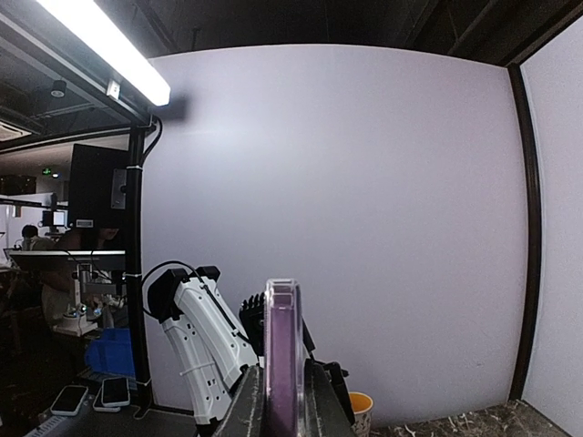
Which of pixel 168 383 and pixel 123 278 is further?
pixel 123 278

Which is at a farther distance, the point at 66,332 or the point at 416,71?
the point at 66,332

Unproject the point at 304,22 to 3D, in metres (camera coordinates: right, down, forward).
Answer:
(0.231, -2.093, 2.863)

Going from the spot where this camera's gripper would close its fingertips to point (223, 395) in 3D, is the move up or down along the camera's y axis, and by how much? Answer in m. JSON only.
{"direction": "down", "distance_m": 0.240}

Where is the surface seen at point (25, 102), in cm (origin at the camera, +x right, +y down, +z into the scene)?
(-367.1, -167.1, 318.9)

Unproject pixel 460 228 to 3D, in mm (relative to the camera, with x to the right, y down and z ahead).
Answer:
(420, 20, 658)

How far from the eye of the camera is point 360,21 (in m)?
2.803

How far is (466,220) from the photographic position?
0.658 meters

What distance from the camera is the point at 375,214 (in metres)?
0.667

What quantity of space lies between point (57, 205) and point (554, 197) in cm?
454.3

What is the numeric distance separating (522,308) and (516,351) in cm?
12.8

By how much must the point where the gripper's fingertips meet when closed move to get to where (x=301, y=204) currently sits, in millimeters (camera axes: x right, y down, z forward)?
(41, -84, 580)

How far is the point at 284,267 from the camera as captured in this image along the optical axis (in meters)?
0.672

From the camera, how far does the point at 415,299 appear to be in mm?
659

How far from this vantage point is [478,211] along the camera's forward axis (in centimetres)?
65.7

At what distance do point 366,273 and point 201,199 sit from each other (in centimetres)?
40.1

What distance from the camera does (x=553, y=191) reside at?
58.0cm

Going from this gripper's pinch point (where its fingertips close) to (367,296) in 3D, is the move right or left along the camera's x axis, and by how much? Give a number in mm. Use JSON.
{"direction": "right", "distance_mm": 187}

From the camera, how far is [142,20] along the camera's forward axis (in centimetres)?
227.7

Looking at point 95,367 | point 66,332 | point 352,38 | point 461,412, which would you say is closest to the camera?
point 461,412

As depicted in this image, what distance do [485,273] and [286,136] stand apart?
586 mm

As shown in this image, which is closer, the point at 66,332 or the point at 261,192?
the point at 261,192

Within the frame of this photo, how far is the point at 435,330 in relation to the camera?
65.4 cm

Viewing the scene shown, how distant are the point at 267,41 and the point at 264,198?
3174 mm

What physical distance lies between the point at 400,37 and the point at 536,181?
8.852 feet

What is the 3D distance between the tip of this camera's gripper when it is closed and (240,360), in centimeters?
32.0

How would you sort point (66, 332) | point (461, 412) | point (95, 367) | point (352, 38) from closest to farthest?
point (461, 412) < point (95, 367) < point (66, 332) < point (352, 38)
